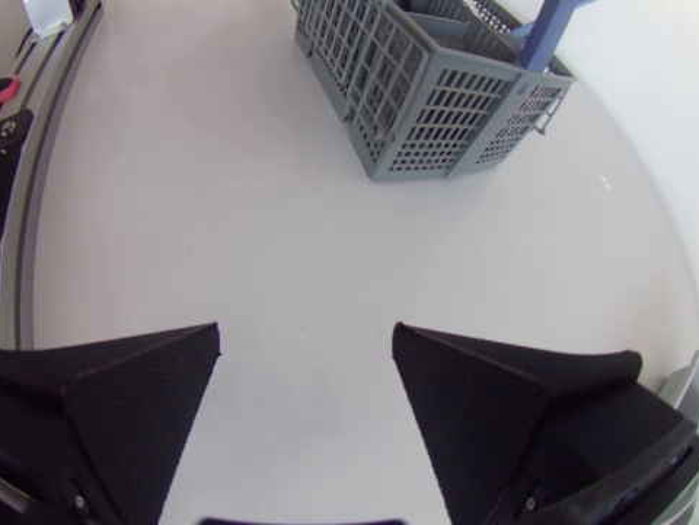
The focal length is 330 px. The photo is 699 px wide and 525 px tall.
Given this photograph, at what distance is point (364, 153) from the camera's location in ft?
0.75

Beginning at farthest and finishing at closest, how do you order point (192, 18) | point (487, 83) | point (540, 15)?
1. point (192, 18)
2. point (487, 83)
3. point (540, 15)

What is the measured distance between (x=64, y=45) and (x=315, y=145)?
0.28 meters

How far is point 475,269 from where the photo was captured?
0.23 metres

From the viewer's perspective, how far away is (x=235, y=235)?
194 mm

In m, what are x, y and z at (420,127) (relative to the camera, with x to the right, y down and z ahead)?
(0.045, -0.081, 0.187)

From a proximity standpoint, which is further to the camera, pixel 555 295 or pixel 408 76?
pixel 555 295

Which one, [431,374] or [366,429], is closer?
[431,374]

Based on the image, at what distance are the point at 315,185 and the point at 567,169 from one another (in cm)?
30.9

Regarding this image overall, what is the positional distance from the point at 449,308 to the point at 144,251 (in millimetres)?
198

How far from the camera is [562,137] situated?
352 millimetres

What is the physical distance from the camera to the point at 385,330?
0.641 feet

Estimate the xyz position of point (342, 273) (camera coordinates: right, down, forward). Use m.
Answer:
(-0.004, 0.007, 0.203)

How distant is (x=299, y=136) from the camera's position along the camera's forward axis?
237 millimetres

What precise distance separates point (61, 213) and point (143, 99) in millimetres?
122

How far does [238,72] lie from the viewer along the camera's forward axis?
0.828 feet

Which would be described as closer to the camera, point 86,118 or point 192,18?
point 86,118

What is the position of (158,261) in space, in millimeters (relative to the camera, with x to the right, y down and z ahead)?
(-114, 1, 175)

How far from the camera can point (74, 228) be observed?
16.6 centimetres

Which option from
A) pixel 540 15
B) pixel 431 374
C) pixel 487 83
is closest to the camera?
pixel 431 374

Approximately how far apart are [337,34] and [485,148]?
139mm

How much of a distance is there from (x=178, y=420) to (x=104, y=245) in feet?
0.49

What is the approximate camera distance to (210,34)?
0.887ft
